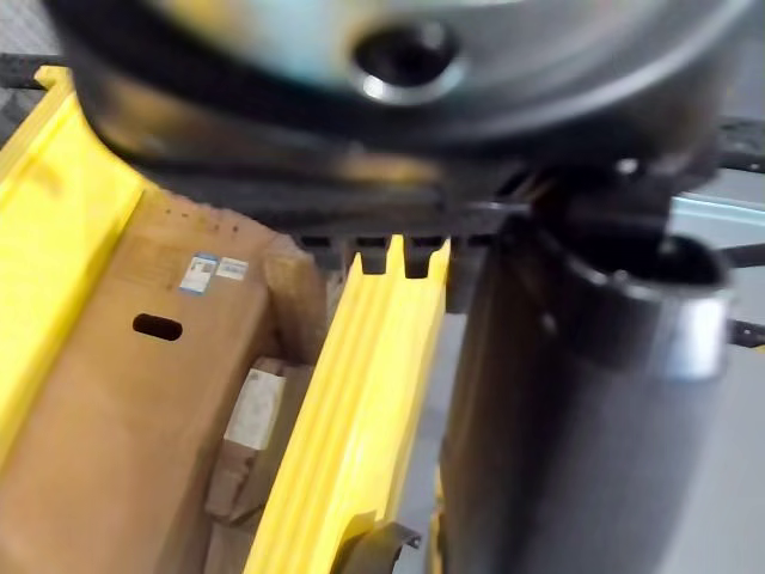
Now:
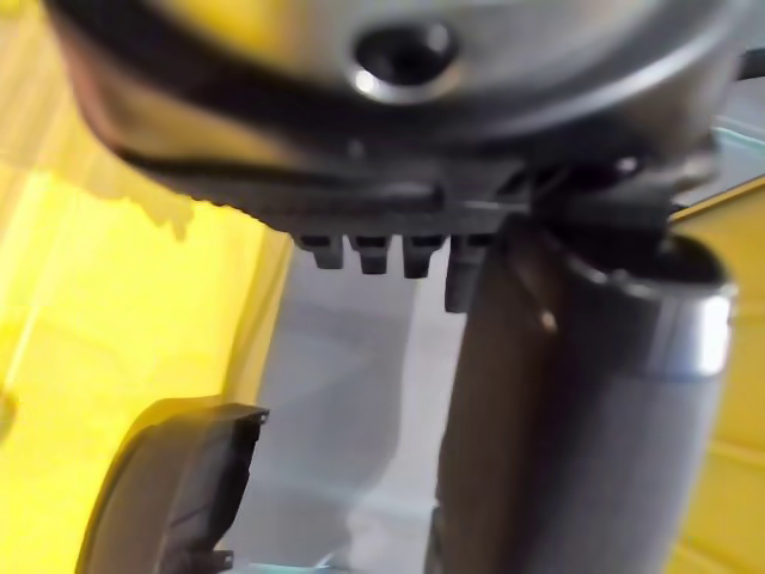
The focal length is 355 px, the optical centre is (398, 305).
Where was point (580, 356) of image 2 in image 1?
on the gripper
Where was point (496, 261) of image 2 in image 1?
on the gripper
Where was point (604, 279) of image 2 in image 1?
on the gripper
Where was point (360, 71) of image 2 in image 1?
moved
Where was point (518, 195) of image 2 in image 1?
on the gripper
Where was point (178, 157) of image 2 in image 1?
on the gripper
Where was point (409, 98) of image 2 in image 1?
moved
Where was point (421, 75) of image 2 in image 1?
on the gripper
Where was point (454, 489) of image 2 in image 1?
on the gripper
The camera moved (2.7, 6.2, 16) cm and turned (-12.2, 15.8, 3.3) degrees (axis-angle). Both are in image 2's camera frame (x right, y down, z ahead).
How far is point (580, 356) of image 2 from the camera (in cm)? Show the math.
Match in image 1: it moves with the camera, so can't triangulate
Estimated depth ≈ 4.4 cm
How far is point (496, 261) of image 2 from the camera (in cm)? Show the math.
Match in image 1: it moves with the camera, so can't triangulate
Estimated depth ≈ 5.9 cm
